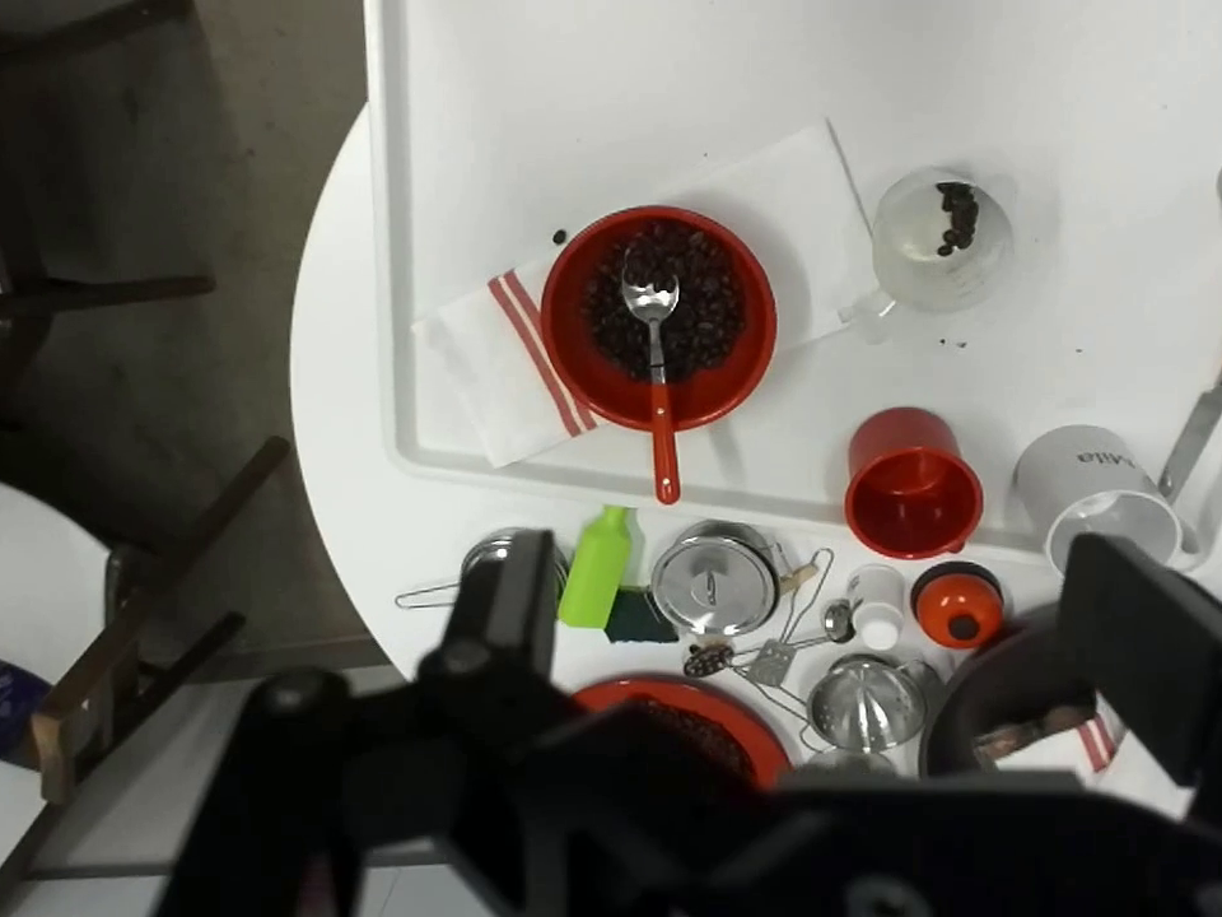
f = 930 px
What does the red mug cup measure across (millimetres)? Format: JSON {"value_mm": 95}
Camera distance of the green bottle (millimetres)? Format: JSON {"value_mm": 788}
